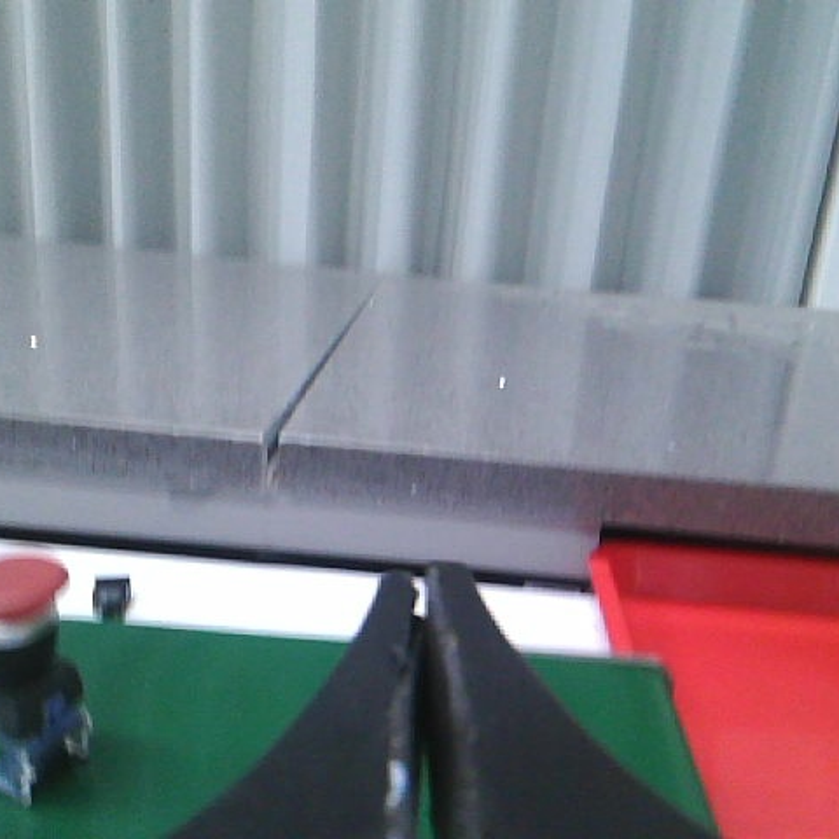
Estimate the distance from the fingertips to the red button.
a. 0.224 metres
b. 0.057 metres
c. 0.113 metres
a.
